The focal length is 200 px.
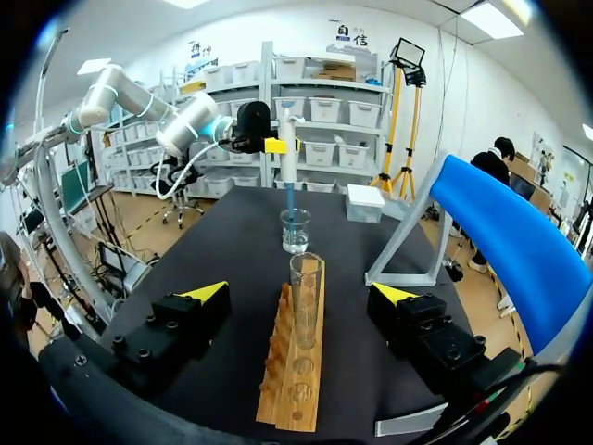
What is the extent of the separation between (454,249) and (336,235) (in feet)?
6.12

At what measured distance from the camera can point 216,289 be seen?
8.6 cm

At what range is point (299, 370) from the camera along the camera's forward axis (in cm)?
14.9

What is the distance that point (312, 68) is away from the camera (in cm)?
167.7

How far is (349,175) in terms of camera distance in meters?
2.10

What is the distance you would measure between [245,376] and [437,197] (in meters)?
0.36

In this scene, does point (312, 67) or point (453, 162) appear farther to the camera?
point (312, 67)

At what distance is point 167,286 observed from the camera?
31.6 cm

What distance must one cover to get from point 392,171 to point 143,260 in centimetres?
284.3

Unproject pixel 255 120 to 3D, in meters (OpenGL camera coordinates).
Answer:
(-0.094, 0.200, -0.363)

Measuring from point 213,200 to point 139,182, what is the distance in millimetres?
1551

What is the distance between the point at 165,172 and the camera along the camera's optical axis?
2.03 metres

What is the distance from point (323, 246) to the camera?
459mm

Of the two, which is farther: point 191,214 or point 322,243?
point 191,214

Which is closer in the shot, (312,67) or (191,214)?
(312,67)

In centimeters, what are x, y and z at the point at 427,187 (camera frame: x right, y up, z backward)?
(18.7, 4.2, -24.1)

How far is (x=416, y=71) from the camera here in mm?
1205
